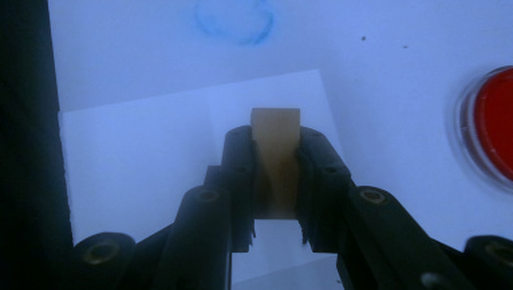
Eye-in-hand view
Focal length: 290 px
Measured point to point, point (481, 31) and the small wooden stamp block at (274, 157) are 20 centimetres apart.
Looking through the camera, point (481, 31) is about 20 centimetres away.
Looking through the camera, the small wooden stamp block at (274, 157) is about 10 centimetres away.
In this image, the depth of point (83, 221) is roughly 14 centimetres.
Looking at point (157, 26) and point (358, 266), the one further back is point (157, 26).
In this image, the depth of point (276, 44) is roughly 18 centimetres.
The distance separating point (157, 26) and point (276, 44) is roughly 7 centimetres.
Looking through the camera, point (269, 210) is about 10 centimetres away.
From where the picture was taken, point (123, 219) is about 15 centimetres away.
